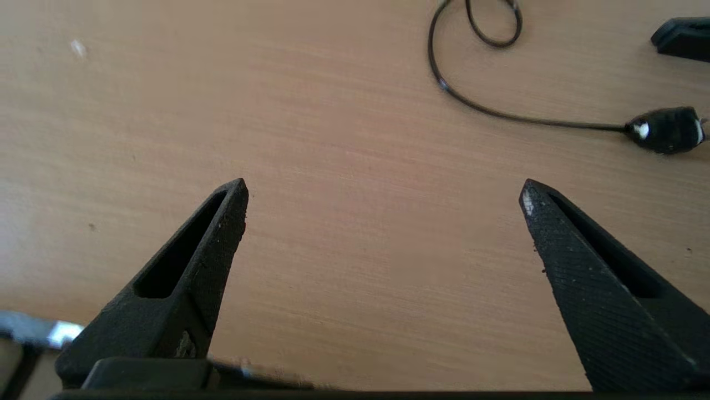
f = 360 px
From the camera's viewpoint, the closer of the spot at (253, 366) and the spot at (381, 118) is the spot at (253, 366).
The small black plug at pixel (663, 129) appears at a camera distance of 23.1 cm.
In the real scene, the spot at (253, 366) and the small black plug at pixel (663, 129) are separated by 29.3 cm, point to point.
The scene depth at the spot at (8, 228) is 21.3 cm.
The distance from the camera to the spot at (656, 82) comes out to 27.0 cm.
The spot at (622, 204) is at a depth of 23.2 cm.
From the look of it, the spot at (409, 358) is 19.6 cm from the camera.
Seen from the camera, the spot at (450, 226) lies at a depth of 22.2 cm.
